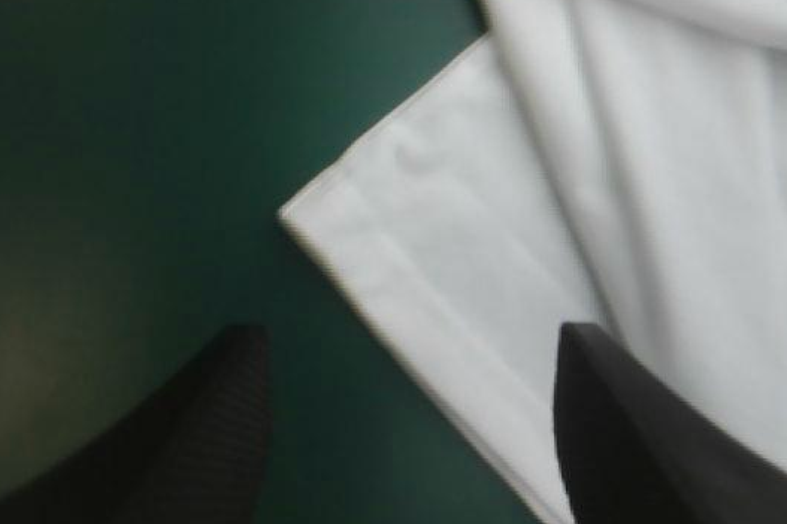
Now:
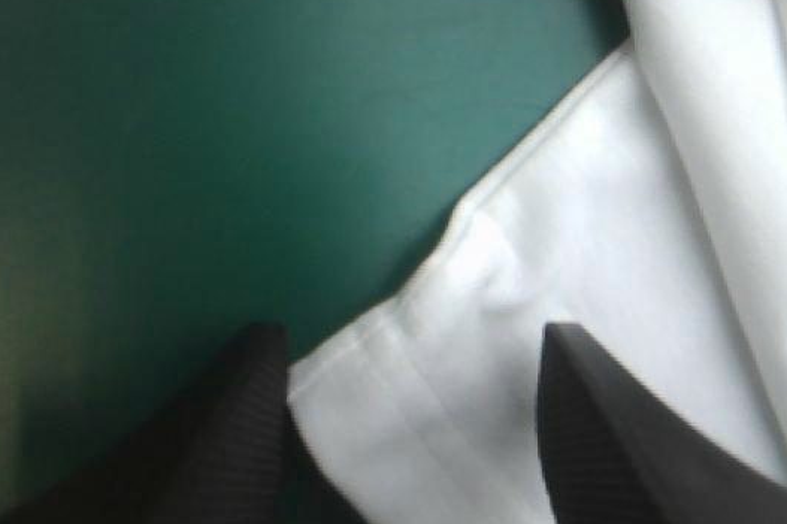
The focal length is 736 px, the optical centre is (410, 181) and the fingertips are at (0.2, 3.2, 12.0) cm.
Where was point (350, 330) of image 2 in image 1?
[316, 179]
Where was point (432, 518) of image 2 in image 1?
[369, 278]
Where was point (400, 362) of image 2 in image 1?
[350, 190]
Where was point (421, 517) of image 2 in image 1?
[363, 275]
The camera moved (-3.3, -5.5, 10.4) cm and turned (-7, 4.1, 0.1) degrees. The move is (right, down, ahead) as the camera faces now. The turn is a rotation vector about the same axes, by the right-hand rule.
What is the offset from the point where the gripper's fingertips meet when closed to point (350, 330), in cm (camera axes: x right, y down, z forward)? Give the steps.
Same point in image 1: (316, 179)
Lens distortion: small
Without the rotation = (316, 179) rotated by (7, -4.1, -0.1) degrees = (261, 88)
Shift in y = 88 - 330 = -242 px
Pixels from centre = 88 - 181 = -93 px
Depth = (focal length * move down - pixels from centre * move ahead) / shift = (736 * (-5.5) - (-93) * 10.4) / (-242) = (-4048 - (-967.2)) / (-242) = -3080.8 / (-242) = 12.7 cm
Right of the camera = (x - centre x) * depth / focal length = (350 - 410) * 12.7 / 736 = -1.0 cm
Down from the camera = (y - centre y) * depth / focal length = (330 - 181) * 12.7 / 736 = 2.6 cm
From the fingertips = (right, down, depth) - fingertips = (-1.0, 2.6, 12.7) - (0.2, 3.2, 12.0) = (-1.2, -0.6, 0.7) cm
If I closed now, would that point be between the fingertips? maybe
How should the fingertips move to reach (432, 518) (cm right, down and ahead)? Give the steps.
Same point in image 1: (369, 278)
Lens distortion: small
Without the rotation = (369, 278) rotated by (7, -4.1, -0.1) degrees = (316, 188)
Shift in y = 188 - 518 = -330 px
Pixels from centre = 188 - 181 = 7 px
Depth = (focal length * move down - pixels from centre * move ahead) / shift = (736 * (-5.5) - 7 * 10.4) / (-330) = (-4048 - 72.8) / (-330) = -4120.8 / (-330) = 12.5 cm
Right of the camera = (x - centre x) * depth / focal length = (432 - 410) * 12.5 / 736 = 0.4 cm
Down from the camera = (y - centre y) * depth / focal length = (518 - 181) * 12.5 / 736 = 5.7 cm
From the fingertips = (right, down, depth) - fingertips = (0.4, 5.7, 12.5) - (0.2, 3.2, 12.0) = (0.2, 2.5, 0.5) cm
If I closed now, would that point be between the fingertips? no
